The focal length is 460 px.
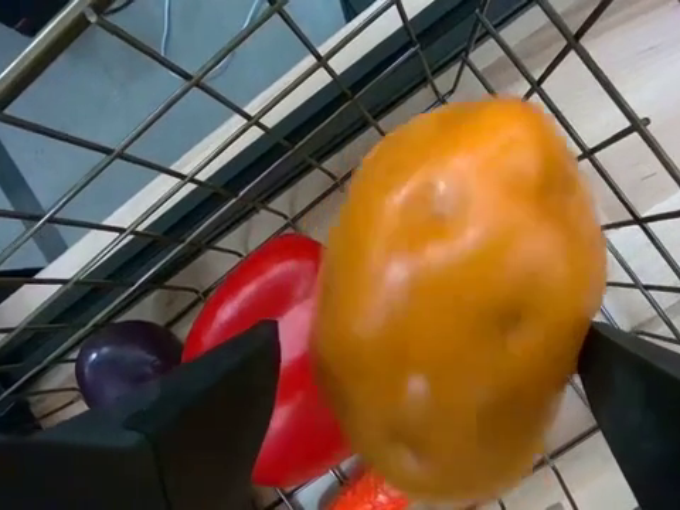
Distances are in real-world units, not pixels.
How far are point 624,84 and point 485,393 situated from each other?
0.155 m

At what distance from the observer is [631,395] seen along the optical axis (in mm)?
80

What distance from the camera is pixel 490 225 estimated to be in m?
0.082

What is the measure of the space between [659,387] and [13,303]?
0.280 metres

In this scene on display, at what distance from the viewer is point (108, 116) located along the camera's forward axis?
3.878ft

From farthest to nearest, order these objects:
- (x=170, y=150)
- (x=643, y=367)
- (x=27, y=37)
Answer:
(x=27, y=37), (x=170, y=150), (x=643, y=367)

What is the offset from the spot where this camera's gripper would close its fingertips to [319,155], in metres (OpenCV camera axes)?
(-0.030, -0.063, 0.090)

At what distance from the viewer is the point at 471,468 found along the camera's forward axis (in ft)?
0.319

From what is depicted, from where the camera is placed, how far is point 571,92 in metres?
0.180

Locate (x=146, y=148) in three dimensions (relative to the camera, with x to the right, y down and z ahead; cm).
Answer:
(-43.7, -24.4, 109.9)

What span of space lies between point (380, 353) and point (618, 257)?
0.139 meters

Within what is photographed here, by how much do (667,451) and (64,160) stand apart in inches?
54.54

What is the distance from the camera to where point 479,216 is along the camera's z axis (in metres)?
0.082

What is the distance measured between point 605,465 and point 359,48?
0.206 metres

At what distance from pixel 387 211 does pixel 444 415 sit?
0.043 meters

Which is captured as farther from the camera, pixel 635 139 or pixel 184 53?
pixel 184 53

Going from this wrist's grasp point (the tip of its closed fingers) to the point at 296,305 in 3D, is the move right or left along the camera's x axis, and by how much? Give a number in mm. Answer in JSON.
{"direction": "left", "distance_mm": 35}

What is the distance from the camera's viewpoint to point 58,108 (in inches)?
48.12

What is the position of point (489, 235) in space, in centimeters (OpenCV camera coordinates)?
(2.7, -0.4, 8.2)

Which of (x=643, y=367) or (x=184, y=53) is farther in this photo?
(x=184, y=53)

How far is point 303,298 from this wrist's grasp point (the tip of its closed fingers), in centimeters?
5.0

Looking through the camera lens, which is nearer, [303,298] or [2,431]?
[303,298]

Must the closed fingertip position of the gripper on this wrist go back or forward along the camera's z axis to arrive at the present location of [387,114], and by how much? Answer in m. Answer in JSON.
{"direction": "forward", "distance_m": 0.088}

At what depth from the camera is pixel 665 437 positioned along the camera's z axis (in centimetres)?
7.1

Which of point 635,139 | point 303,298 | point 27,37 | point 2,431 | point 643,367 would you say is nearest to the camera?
point 643,367

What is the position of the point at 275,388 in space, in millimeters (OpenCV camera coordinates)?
(-14, 30, 103)

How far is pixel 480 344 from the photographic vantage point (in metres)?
0.086
